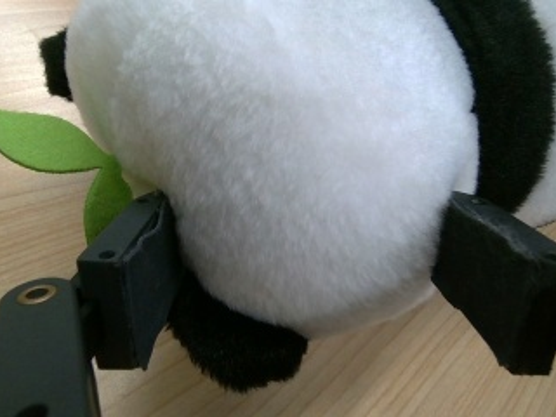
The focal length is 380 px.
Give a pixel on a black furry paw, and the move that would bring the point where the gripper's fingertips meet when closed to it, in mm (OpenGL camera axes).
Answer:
(235, 343), offset (-16, -23, 27)

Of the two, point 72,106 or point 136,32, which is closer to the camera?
point 136,32

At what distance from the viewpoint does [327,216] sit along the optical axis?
80mm

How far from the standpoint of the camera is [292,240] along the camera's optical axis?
0.264 feet

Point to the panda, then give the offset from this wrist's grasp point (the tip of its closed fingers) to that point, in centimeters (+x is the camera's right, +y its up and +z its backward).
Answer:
(282, 164), offset (-0.6, 1.7, 3.5)

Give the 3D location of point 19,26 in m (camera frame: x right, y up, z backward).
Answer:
(-0.155, 0.109, -0.220)

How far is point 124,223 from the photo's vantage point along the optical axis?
7.9cm

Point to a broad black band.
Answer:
(506, 96)

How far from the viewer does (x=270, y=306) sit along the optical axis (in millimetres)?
85

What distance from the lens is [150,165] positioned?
3.56 inches

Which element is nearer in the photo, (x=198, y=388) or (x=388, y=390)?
(x=198, y=388)

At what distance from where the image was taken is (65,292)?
64 millimetres

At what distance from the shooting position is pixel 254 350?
8.7 centimetres

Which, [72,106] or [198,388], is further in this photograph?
[72,106]

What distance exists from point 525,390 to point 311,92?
6.80 inches

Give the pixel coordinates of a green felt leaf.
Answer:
[39, 145]

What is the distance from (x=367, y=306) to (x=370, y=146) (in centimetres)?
3.6

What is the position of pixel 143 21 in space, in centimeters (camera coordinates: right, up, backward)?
(-3.0, 4.2, -8.3)

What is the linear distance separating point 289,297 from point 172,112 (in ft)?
0.16

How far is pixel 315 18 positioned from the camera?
0.09 meters

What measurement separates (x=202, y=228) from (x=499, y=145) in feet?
0.27
